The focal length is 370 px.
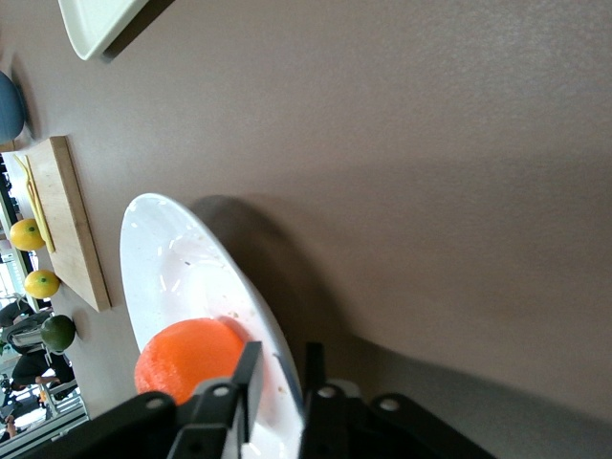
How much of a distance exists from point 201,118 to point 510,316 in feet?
0.577

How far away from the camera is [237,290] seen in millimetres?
209

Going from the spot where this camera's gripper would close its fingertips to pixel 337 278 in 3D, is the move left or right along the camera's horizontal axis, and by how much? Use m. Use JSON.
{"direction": "right", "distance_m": 0.023}

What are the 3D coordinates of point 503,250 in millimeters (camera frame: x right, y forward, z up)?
(55, 103, -5)

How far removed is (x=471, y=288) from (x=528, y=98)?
0.181ft

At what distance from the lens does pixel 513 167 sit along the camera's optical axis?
9.6 centimetres

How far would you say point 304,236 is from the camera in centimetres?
16.5

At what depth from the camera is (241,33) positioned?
0.531 ft

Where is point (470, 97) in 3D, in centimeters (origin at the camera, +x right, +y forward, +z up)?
(4.4, 9.9, 3.6)

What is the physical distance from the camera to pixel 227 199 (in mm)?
206

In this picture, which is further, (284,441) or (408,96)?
(284,441)

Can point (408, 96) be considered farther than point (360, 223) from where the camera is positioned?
No

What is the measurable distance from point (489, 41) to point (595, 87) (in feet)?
0.088

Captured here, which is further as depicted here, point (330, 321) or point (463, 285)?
point (330, 321)

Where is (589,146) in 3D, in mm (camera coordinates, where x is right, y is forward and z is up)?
(64, 83, 19)

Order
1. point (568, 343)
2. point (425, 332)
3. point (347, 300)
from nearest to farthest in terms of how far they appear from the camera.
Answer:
point (568, 343) < point (425, 332) < point (347, 300)

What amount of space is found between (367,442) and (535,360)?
0.175 ft

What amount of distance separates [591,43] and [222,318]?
0.698 feet

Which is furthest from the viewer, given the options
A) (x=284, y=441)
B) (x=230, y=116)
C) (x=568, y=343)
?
(x=284, y=441)

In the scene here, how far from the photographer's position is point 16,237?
0.701 meters

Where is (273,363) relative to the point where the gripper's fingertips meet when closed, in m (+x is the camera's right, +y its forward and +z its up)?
(-0.007, 0.023, -0.008)

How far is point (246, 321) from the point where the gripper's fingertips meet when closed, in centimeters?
5.3

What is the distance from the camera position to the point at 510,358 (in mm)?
109

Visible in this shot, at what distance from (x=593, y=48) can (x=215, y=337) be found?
0.196 metres

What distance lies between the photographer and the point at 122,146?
30.7 centimetres

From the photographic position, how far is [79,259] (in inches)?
19.60

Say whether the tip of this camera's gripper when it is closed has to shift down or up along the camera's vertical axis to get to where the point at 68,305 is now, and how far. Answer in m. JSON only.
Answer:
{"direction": "down", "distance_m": 0.106}
